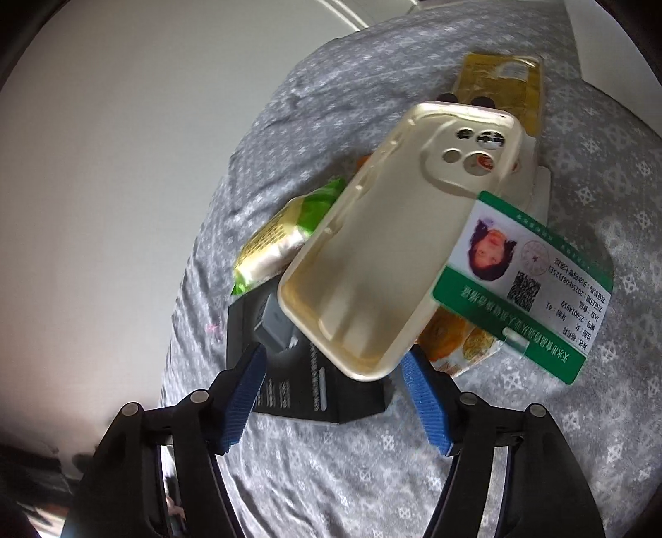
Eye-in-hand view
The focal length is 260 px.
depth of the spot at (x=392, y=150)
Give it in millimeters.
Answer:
I'd estimate 138 millimeters.
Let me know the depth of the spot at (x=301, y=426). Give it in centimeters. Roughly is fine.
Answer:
It's about 18 centimeters away.
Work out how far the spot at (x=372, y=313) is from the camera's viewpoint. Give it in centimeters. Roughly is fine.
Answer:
Depth: 11 centimeters.
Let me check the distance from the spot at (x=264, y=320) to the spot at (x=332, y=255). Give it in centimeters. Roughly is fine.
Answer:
About 7 centimeters apart.
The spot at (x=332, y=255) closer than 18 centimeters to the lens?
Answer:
yes
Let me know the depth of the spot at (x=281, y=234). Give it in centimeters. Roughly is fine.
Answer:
Roughly 19 centimeters from the viewpoint.
